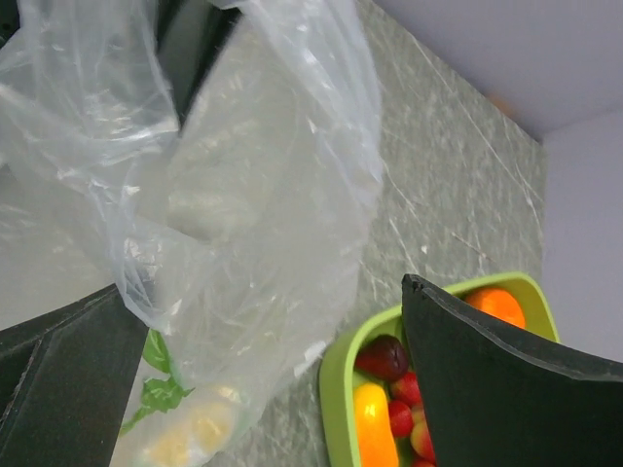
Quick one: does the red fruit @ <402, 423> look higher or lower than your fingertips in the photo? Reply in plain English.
In the photo, the red fruit @ <402, 423> appears lower than the fingertips.
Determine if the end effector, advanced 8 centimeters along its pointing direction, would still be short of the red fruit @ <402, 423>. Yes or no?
No.
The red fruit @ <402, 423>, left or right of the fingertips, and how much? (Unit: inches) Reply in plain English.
The TCP must translate sideways to align with the red fruit @ <402, 423>, by 4.9 inches to the right.
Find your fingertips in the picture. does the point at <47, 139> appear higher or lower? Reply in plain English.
The point at <47, 139> is higher in the picture.
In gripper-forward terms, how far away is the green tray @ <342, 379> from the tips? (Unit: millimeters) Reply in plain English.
The approach-axis offset between the TCP and the green tray @ <342, 379> is 58 millimeters.
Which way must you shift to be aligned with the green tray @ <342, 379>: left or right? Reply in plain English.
Relative to my fingers, the green tray @ <342, 379> is on my right.
